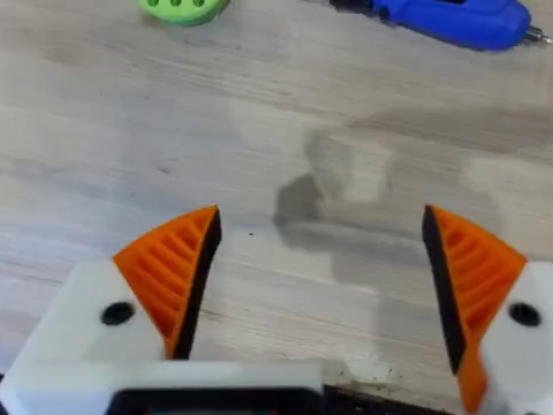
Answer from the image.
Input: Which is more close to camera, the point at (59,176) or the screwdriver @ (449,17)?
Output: screwdriver @ (449,17)
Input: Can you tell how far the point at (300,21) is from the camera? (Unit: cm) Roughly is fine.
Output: 35
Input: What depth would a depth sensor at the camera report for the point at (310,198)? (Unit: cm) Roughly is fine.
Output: 38
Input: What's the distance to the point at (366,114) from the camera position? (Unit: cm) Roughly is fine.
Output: 36
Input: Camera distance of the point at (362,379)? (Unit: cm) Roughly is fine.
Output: 40
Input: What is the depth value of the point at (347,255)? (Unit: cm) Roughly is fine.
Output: 38
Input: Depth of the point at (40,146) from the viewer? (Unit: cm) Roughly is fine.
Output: 41
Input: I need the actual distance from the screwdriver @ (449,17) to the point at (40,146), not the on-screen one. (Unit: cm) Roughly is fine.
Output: 37
